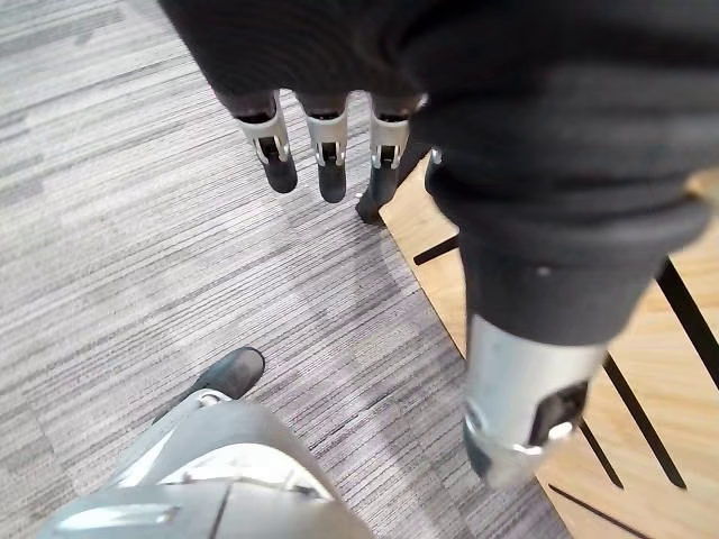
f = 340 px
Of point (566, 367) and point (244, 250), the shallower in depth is point (566, 367).
